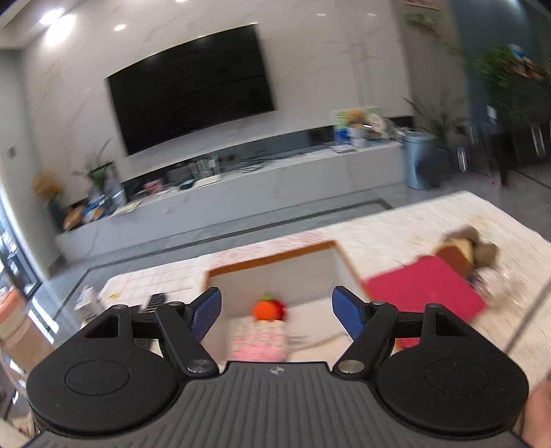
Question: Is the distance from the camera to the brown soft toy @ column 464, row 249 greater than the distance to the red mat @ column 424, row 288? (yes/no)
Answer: Yes

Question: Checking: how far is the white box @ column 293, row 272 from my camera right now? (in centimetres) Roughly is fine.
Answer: 41

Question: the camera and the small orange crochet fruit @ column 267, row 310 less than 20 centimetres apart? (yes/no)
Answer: No

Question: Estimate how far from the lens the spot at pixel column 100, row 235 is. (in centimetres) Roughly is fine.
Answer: 177

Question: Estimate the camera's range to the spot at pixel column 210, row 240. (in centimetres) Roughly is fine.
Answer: 165

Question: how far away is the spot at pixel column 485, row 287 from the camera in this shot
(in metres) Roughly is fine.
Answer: 0.30

